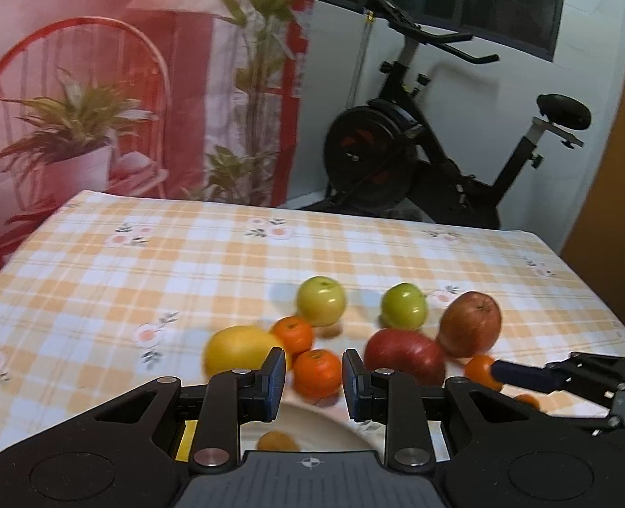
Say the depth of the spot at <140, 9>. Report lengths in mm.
Close to 442 mm.
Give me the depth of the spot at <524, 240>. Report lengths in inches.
Its depth is about 22.7 in.
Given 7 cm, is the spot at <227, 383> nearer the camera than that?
no
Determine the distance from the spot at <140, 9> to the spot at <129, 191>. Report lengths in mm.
approx 372 mm
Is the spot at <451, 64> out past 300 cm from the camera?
no
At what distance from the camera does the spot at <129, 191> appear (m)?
Estimated at 0.623 m.
